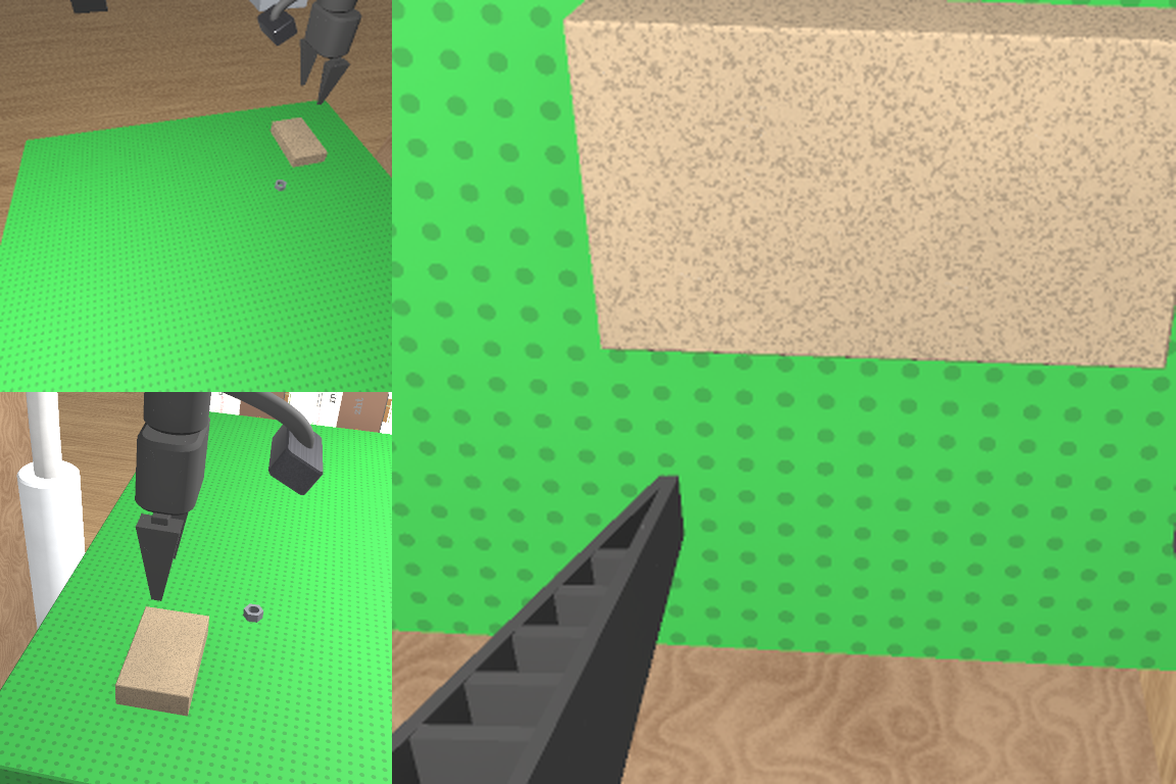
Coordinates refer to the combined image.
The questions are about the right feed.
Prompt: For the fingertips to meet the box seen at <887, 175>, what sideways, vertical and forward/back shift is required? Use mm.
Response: 9 left / 12 up / 91 forward

